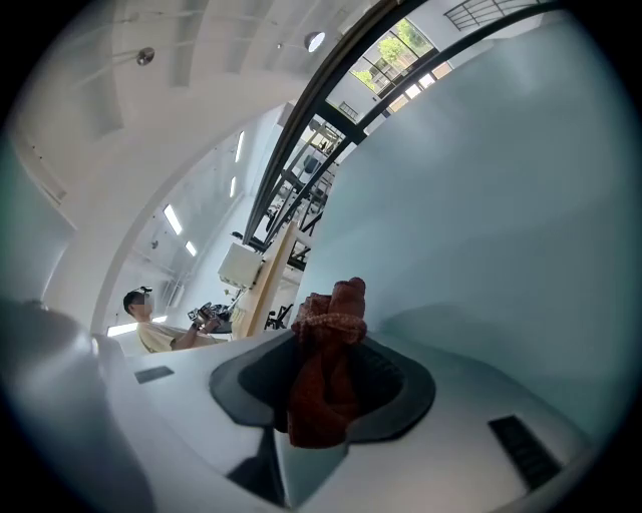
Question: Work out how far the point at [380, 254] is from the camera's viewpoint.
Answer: about 0.160 m

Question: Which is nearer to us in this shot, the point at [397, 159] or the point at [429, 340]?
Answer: the point at [429, 340]

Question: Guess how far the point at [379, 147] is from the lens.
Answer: about 0.292 m

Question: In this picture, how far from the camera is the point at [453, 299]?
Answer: about 0.081 m

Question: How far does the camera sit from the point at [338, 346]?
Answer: about 0.082 m

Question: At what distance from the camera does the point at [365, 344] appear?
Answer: about 0.074 m

